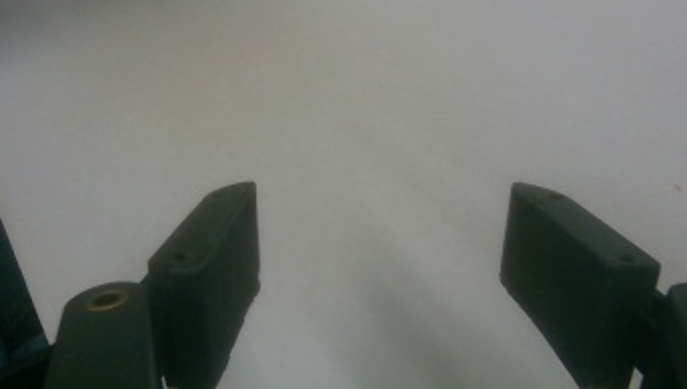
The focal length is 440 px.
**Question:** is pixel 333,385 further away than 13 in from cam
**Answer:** No

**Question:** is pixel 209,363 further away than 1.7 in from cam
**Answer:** Yes

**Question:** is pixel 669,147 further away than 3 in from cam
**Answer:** Yes

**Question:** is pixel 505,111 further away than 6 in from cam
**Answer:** Yes

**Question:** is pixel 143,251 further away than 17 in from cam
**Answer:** No

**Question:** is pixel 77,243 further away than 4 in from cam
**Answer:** Yes

